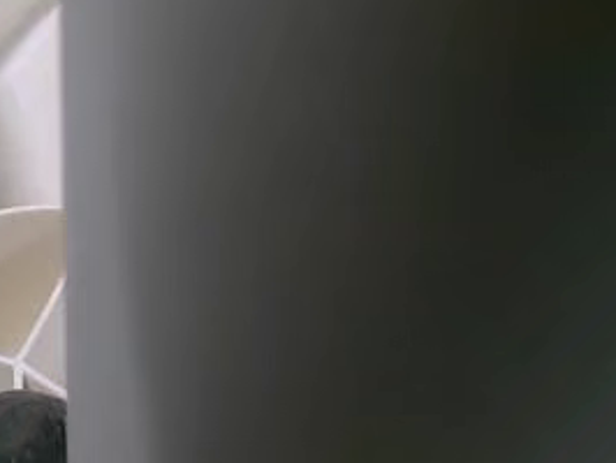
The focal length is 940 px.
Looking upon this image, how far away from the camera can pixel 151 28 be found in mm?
49

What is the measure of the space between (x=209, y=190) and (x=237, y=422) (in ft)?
0.046

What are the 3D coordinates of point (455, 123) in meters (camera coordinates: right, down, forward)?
(0.007, -0.005, 0.048)

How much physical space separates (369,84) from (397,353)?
0.015m

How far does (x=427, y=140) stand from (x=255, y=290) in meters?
0.012

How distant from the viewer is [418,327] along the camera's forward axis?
51mm

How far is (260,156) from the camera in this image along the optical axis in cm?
4.9

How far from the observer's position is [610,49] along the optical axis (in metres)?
0.047

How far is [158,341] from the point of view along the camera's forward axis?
55mm

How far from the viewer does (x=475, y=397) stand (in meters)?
0.053

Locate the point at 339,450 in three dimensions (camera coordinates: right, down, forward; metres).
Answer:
(0.002, 0.013, 0.054)

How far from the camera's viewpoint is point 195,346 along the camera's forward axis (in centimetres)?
5.4

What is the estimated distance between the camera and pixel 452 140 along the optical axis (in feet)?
0.157

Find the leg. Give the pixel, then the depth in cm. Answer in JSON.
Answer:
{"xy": [452, 311], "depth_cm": 5.1}

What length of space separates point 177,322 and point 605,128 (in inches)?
0.97
